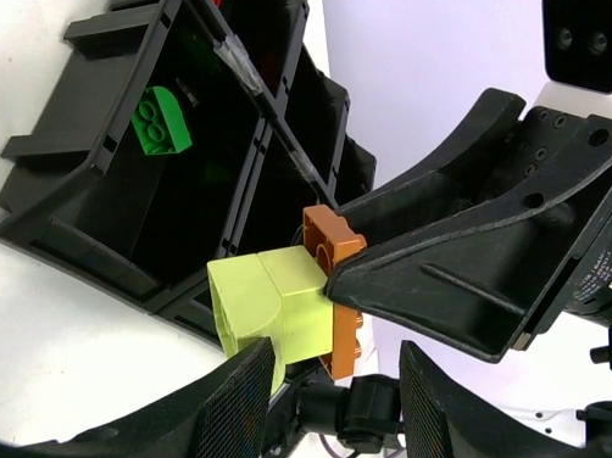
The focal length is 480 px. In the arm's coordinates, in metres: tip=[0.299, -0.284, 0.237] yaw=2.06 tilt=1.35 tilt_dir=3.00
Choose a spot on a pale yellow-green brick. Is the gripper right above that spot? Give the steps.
Pale yellow-green brick: at (262, 308)
Going straight down, the gripper lands: left of the image
Error right in the image ≈ 0.001 m
Error up in the image ≈ 0.011 m
Image right, in the arm's axes = (cos(yaw), sin(yaw)) = (cos(2.06), sin(2.06)) = (-0.470, 0.883)
Image up, in the arm's axes = (-sin(yaw), cos(yaw)) = (-0.883, -0.470)
Move = error right × image right + error up × image up = 0.001 × (-0.470, 0.883) + 0.011 × (-0.883, -0.470) = (-0.010, -0.004) m
Goal = tip + move = (0.299, -0.284) + (-0.010, -0.004) = (0.289, -0.288) m
Distance to move = √((-0.010)² + (-0.004)²) = 0.011 m
Lined up (within 0.02 m)? 0.011 < 0.02, so yes
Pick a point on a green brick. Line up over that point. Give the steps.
Green brick: at (161, 121)
Going straight down, the gripper lands: left of the image
Error right in the image ≈ 0.132 m
Error up in the image ≈ 0.143 m
Image right, in the arm's axes = (cos(yaw), sin(yaw)) = (cos(2.06), sin(2.06)) = (-0.470, 0.883)
Image up, in the arm's axes = (-sin(yaw), cos(yaw)) = (-0.883, -0.470)
Move = error right × image right + error up × image up = 0.132 × (-0.470, 0.883) + 0.143 × (-0.883, -0.470) = (-0.188, 0.049) m
Goal = tip + move = (0.299, -0.284) + (-0.188, 0.049) = (0.111, -0.235) m
Distance to move = √((-0.188)² + 0.049²) = 0.194 m
Lined up before the move (within 0.02 m)? 0.194 ≥ 0.02, so no
